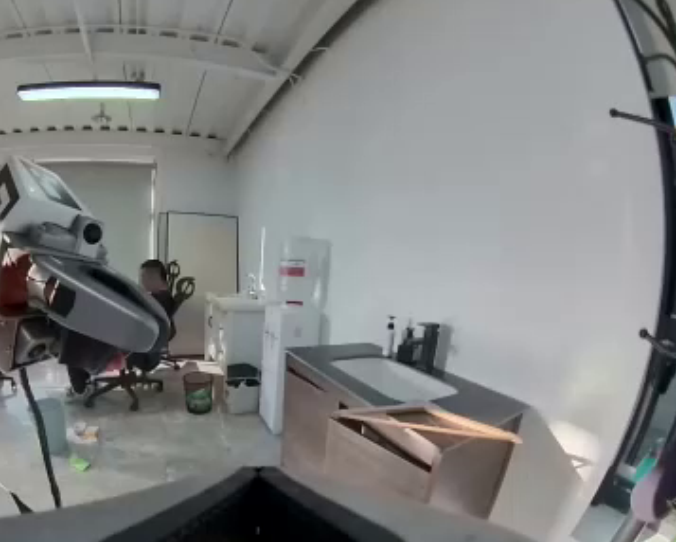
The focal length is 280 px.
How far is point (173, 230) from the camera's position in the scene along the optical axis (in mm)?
3145

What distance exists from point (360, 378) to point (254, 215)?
2450 millimetres

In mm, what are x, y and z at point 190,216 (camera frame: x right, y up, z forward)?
(-1788, 733, 3260)

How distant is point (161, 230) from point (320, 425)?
10.723ft

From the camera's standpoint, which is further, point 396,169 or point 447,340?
point 396,169

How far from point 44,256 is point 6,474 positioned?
6.247 feet

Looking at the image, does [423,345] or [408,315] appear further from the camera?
[408,315]

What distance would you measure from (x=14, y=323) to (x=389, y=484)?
2.659ft

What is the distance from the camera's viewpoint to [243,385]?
6.231ft

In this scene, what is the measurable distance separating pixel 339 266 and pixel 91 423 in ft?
6.471

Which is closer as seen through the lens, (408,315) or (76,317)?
(76,317)

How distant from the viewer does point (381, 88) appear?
1448 mm

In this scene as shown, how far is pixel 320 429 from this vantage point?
91.6cm

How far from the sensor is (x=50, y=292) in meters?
0.123

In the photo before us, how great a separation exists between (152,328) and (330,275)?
1.636 metres

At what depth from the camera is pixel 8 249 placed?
111 mm

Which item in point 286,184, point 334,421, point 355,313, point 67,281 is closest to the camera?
point 67,281

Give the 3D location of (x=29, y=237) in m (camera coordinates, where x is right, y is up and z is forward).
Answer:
(-0.203, 0.034, 0.125)

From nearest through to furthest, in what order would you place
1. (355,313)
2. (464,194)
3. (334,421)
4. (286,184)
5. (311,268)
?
(334,421), (464,194), (355,313), (311,268), (286,184)

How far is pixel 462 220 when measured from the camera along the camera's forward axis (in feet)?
3.552

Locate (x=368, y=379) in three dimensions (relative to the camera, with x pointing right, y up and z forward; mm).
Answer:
(111, -355, 922)

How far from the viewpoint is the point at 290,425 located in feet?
3.591

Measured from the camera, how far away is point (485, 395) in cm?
87.3
